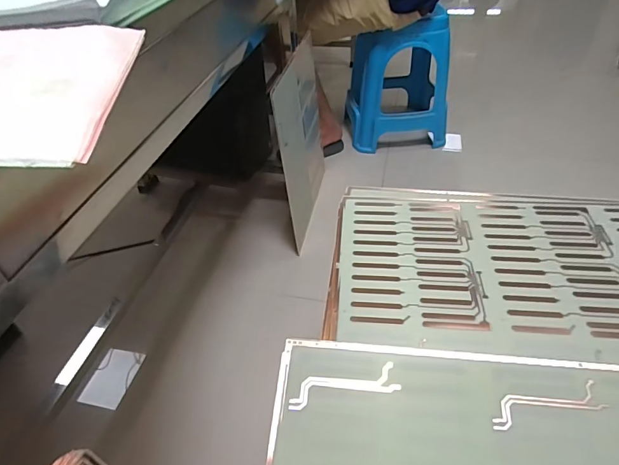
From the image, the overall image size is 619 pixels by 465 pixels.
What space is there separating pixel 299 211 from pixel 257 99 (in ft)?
1.155

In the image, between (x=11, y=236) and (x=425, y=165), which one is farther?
(x=425, y=165)

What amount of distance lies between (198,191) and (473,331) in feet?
3.265

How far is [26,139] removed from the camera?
0.249 meters

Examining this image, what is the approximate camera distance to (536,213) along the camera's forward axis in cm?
53.1

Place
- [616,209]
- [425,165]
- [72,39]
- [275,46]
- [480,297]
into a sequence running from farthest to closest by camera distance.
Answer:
[425,165] > [275,46] > [616,209] > [480,297] > [72,39]

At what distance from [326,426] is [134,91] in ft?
1.294

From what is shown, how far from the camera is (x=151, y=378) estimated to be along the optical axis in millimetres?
960

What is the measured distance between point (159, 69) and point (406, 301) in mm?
395

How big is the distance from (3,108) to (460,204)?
49.1 cm

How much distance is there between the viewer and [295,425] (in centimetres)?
32.4

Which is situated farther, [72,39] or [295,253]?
[295,253]

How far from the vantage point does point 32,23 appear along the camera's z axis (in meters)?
0.391

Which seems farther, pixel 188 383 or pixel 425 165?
pixel 425 165

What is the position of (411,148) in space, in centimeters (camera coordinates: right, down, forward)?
(38.1, -31.3, 155.3)

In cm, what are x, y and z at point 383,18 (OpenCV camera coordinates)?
(21.9, -63.3, 123.0)

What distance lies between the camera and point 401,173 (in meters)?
1.574

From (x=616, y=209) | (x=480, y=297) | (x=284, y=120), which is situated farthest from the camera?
(x=284, y=120)

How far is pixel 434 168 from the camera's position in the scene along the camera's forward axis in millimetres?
1596

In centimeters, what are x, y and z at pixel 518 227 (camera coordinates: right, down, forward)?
(25.8, -0.7, 51.1)

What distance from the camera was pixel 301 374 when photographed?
352 millimetres

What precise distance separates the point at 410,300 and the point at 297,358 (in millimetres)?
146

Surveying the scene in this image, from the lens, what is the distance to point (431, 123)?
1.504 metres
